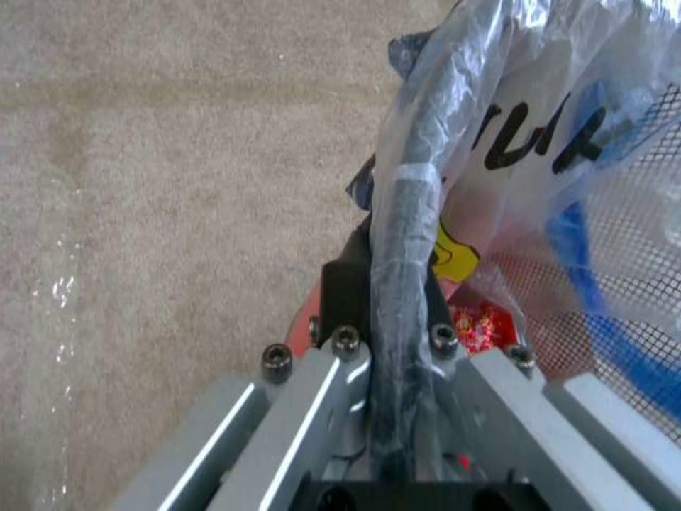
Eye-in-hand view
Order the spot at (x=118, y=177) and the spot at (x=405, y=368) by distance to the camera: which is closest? The spot at (x=405, y=368)
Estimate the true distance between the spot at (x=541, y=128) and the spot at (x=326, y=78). 54.4 cm
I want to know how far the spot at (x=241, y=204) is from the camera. 49.3 cm
